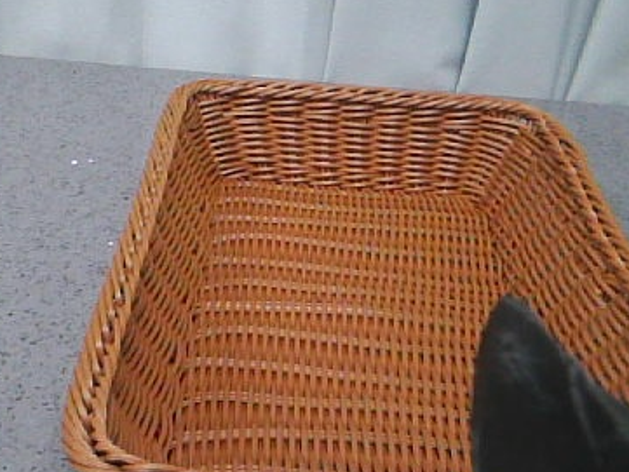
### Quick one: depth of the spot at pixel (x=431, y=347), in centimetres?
43.5 centimetres

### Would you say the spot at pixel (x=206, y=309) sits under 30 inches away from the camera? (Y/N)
Y

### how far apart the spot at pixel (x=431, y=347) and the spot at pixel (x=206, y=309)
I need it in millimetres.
114 millimetres

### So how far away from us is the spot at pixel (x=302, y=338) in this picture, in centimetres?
42.8 centimetres

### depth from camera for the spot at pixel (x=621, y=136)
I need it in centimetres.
70.9 centimetres

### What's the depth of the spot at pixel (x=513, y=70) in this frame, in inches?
28.9 inches

